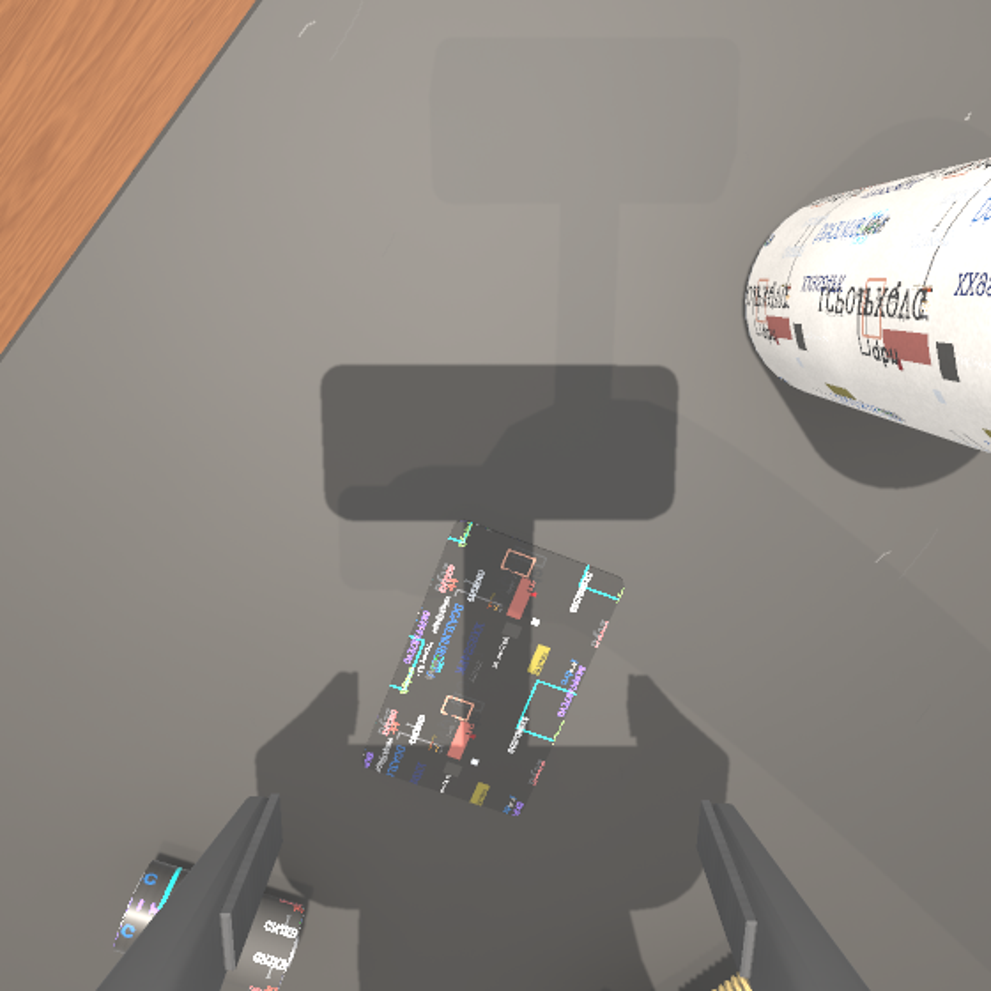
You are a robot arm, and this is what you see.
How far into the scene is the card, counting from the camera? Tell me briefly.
9.9in.

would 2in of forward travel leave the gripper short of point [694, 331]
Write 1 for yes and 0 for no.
1

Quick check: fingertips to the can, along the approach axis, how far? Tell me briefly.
About 1.2in along the axis.

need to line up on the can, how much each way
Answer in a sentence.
Move 2.8in right and 3.4in up.

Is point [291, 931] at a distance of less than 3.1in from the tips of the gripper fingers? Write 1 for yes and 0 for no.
0

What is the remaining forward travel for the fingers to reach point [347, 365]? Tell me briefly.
4.3in forward.

